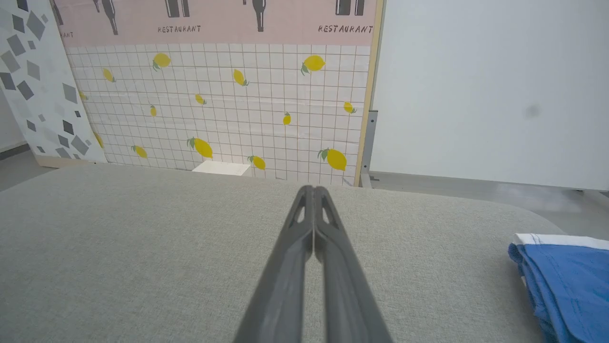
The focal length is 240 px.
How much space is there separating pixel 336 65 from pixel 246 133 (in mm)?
441

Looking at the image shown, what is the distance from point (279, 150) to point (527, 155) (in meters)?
1.03

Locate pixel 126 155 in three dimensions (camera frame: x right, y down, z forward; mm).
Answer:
(-884, -74, 1153)

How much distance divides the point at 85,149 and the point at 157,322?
4.635 feet

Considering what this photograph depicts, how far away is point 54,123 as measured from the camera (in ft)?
3.75

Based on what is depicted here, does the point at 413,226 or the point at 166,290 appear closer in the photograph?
the point at 166,290

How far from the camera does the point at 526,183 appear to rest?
99.8 cm

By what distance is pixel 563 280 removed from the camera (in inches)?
8.26

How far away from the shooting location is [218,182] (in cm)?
46.5

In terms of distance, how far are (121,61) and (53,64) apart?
382 millimetres

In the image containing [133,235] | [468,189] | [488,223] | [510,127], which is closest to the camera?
[133,235]

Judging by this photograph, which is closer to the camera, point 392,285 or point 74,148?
point 392,285

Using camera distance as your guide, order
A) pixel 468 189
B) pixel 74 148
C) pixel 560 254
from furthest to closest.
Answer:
pixel 74 148 → pixel 468 189 → pixel 560 254

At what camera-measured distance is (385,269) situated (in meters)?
0.27

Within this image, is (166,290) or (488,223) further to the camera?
(488,223)

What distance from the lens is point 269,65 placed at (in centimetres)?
84.0

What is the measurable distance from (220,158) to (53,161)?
108.5cm

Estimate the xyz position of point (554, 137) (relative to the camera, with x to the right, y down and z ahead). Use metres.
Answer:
(0.997, -0.127, 0.897)

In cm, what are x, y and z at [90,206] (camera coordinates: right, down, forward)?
(-35.0, 6.1, 37.3)

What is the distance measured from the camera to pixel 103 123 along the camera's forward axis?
42.75 inches

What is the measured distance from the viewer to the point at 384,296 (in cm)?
24.2

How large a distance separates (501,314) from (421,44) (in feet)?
2.93

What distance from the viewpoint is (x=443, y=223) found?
355 millimetres
